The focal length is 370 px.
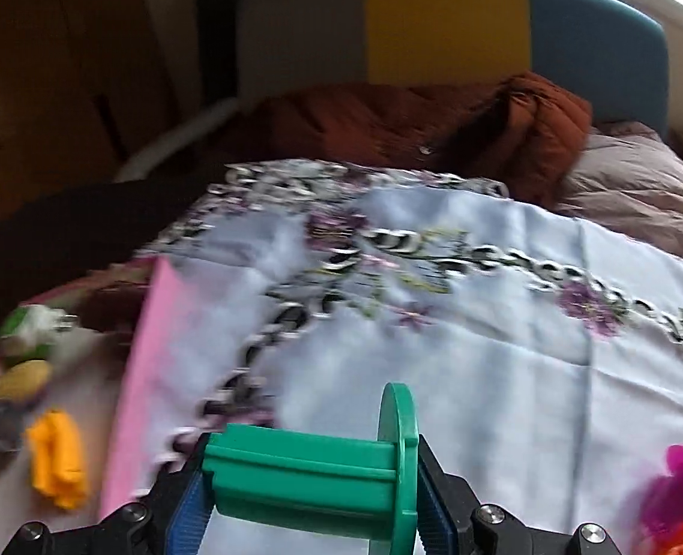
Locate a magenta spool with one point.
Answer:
(680,488)

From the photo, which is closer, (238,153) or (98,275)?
(98,275)

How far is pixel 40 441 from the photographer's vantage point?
160 mm

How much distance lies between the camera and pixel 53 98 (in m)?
0.777

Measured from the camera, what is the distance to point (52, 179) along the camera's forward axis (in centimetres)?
84.8

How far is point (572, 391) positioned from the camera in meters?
0.197

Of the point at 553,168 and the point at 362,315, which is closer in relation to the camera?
the point at 362,315

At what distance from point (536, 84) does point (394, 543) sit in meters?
0.713

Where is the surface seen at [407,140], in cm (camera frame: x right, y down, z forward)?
(11.0, -22.9, 57.5)

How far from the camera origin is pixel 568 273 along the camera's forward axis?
277 mm

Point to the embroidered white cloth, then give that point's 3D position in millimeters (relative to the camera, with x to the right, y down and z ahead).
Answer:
(494, 344), at (102, 41, 228)

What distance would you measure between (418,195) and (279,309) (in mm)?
196

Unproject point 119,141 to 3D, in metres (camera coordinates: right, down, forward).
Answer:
(-0.756, -0.517, 1.072)

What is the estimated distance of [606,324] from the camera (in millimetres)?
234

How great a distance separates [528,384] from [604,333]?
92 millimetres

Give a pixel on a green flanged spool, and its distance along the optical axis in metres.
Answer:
[314, 482], 0.087 metres

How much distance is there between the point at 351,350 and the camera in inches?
9.02

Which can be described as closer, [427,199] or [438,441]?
[438,441]

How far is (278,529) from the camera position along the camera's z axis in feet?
0.482

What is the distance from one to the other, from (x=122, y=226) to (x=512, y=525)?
487 mm
